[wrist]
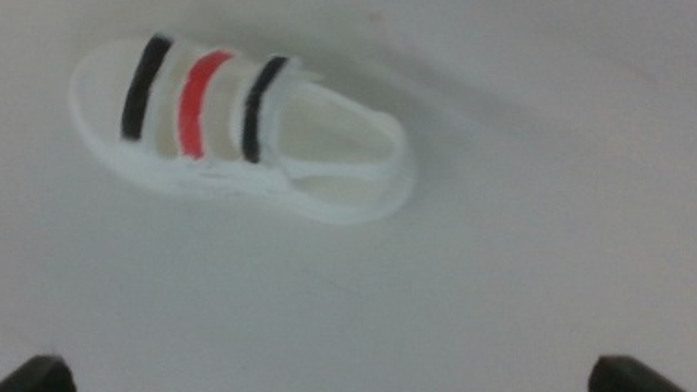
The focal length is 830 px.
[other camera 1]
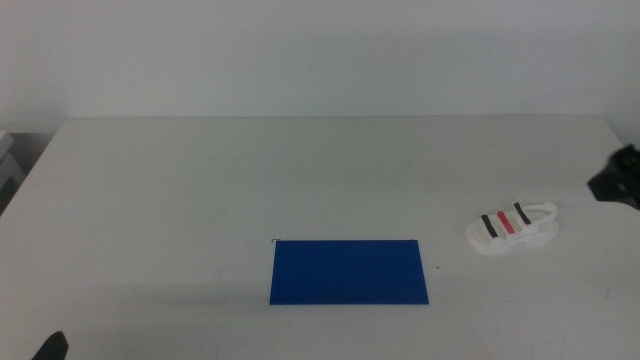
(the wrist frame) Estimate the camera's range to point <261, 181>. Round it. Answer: 29 cm
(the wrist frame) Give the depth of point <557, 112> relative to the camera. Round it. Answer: 35 cm
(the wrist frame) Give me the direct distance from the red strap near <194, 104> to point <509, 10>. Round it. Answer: 15 cm
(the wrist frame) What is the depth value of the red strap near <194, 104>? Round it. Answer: 28 cm
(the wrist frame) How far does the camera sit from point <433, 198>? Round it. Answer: 33 cm
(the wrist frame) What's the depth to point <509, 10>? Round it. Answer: 36 cm
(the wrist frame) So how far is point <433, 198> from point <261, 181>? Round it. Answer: 8 cm
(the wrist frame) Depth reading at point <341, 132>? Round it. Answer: 29 cm
